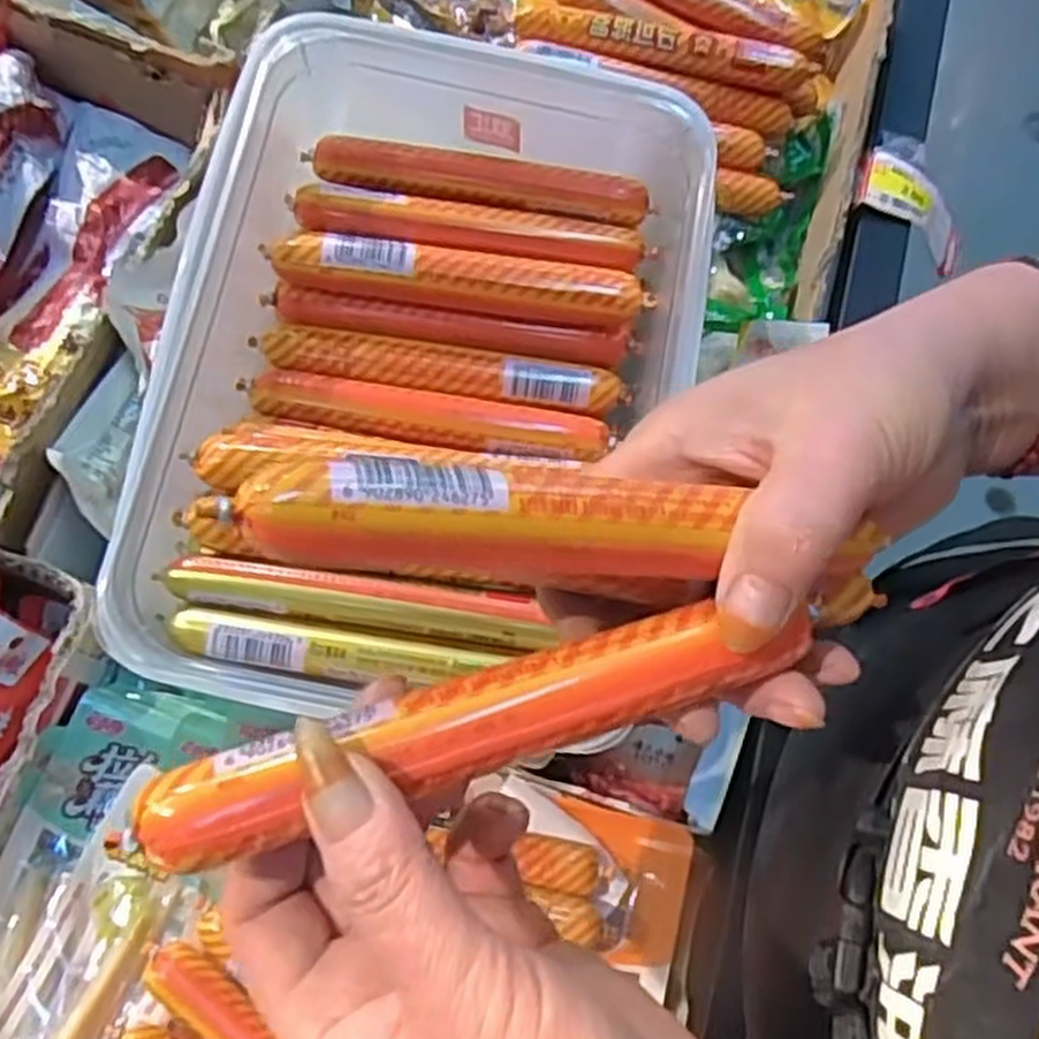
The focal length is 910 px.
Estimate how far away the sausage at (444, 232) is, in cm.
44.8
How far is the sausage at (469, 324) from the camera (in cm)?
43.8
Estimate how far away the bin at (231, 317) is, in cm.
41.1
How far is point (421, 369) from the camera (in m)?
0.425
